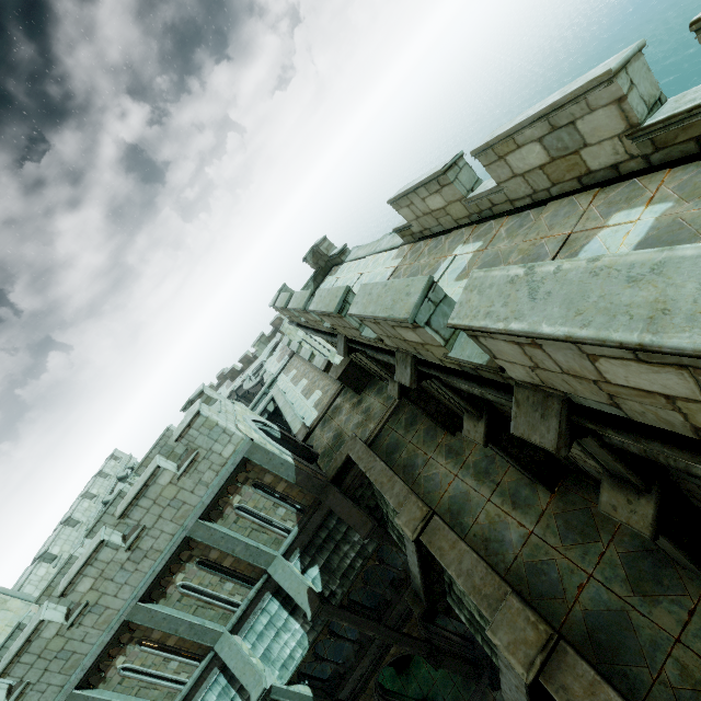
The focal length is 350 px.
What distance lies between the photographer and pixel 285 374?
30797 mm

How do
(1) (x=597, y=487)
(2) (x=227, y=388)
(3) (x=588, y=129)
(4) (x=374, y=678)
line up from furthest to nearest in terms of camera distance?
1. (2) (x=227, y=388)
2. (4) (x=374, y=678)
3. (1) (x=597, y=487)
4. (3) (x=588, y=129)

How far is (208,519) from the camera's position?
40.0 ft

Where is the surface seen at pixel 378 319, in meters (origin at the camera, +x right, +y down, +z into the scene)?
(0.41, -0.46, 5.19)

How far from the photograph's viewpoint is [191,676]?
1280cm

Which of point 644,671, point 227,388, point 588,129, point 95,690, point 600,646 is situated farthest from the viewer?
point 227,388

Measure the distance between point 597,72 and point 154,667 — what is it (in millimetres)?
19238

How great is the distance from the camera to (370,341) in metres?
7.59

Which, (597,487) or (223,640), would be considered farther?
(223,640)

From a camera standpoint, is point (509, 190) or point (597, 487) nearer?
point (509, 190)

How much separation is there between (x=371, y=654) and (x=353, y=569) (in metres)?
4.09

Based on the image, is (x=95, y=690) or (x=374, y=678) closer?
(x=95, y=690)

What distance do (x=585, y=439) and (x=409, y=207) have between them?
21.9ft

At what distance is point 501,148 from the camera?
5.63m

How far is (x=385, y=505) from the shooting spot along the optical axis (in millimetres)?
12516

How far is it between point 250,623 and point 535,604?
11205 mm

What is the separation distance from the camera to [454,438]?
35.8 feet

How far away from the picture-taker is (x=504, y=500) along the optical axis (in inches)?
333

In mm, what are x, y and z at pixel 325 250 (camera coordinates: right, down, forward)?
(-1134, -4611, 16125)

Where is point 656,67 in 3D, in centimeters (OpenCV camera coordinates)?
(5421, -5013, 6206)

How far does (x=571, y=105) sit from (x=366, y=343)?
5.30m

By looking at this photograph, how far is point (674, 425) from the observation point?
8.39 ft

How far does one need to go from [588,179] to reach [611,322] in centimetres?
430
